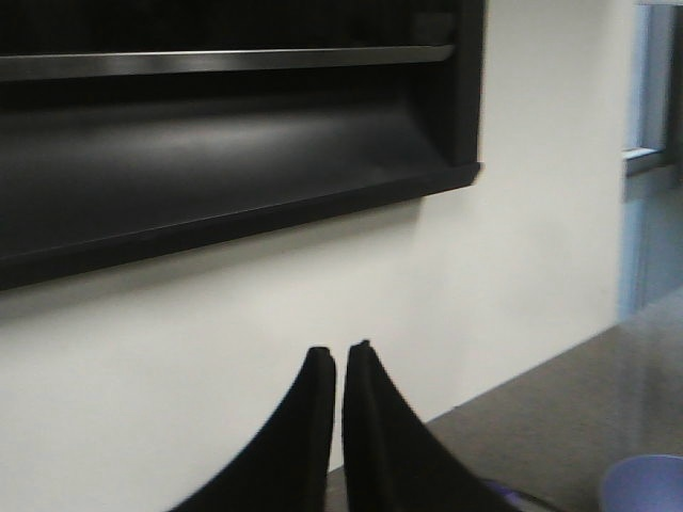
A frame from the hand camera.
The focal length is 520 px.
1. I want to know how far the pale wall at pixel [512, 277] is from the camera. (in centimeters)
68.2 centimeters
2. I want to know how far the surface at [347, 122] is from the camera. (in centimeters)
46.0 centimeters
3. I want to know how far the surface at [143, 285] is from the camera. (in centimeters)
41.9 centimeters
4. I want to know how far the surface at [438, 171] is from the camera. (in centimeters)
48.3 centimeters
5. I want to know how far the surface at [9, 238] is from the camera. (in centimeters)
31.3 centimeters
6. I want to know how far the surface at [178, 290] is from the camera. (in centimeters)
43.6 centimeters
